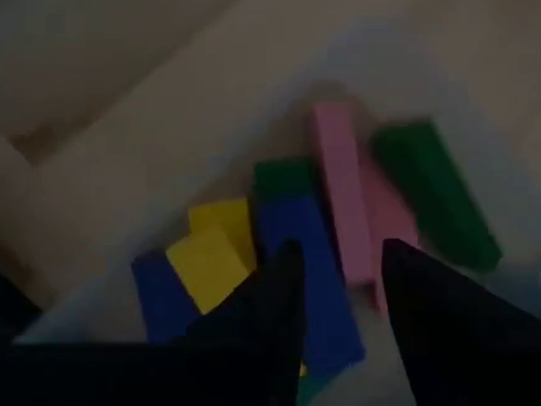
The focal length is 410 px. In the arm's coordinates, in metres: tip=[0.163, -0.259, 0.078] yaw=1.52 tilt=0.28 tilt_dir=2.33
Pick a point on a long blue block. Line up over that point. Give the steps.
Long blue block: at (288, 216)
Going straight down, the gripper lands at: (310, 213)
Gap right in the image ~ -0.009 m
Gap up in the image ~ -0.001 m
Image right, in the arm's axes = (cos(yaw), sin(yaw)) = (cos(1.52), sin(1.52)) = (0.051, 0.999)
Image up, in the arm's axes = (-sin(yaw), cos(yaw)) = (-0.999, 0.051)
Move = gap right * image right + gap up * image up = -0.009 * (0.051, 0.999) + (-0.001) * (-0.999, 0.051) = (0.001, -0.009) m
Target = tip + move = (0.163, -0.259) + (0.001, -0.009) = (0.164, -0.268) m
Distance to move = sqrt(0.001**2 + (-0.009)**2) = 0.009 m
Already lined up (within 0.02 m)? 0.009 < 0.02, so yes
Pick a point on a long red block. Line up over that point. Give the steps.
Long red block: at (334, 137)
Going straight down, the gripper lands at: (310, 213)
Gap right in the image ~ 0.011 m
Gap up in the image ~ 0.029 m
Image right, in the arm's axes = (cos(yaw), sin(yaw)) = (cos(1.52), sin(1.52)) = (0.051, 0.999)
Image up, in the arm's axes = (-sin(yaw), cos(yaw)) = (-0.999, 0.051)
Move = gap right * image right + gap up * image up = 0.011 * (0.051, 0.999) + 0.029 * (-0.999, 0.051) = (-0.028, 0.012) m
Target = tip + move = (0.163, -0.259) + (-0.028, 0.012) = (0.135, -0.247) m
Distance to move = sqrt((-0.028)**2 + 0.012**2) = 0.030 m
Already lined up (within 0.02 m)? 0.030 >= 0.02, so no
